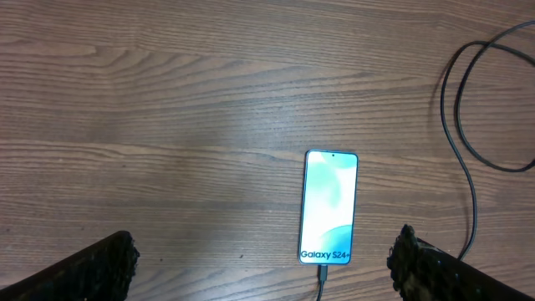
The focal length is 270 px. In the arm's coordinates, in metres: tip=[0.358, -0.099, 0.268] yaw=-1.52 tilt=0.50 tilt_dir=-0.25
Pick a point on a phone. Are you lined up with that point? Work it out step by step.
Phone: pixel (331, 166)
Spot straight below the gripper: (233, 180)
Error right in the image ~ 0.134 m
Error up in the image ~ 0.019 m
Image right, in the arm's axes = (cos(yaw), sin(yaw)) = (cos(-1.52), sin(-1.52)) = (0.051, -0.999)
Image up, in the arm's axes = (-sin(yaw), cos(yaw)) = (0.999, 0.051)
Move = error right * image right + error up * image up = 0.134 * (0.051, -0.999) + 0.019 * (0.999, 0.051) = (0.026, -0.133) m
Goal = tip + move = (0.358, -0.099) + (0.026, -0.133) = (0.384, -0.232) m
Length of the move = sqrt(0.026**2 + (-0.133)**2) = 0.136 m
Lined up (within 0.02 m)? 0.136 >= 0.02, so no
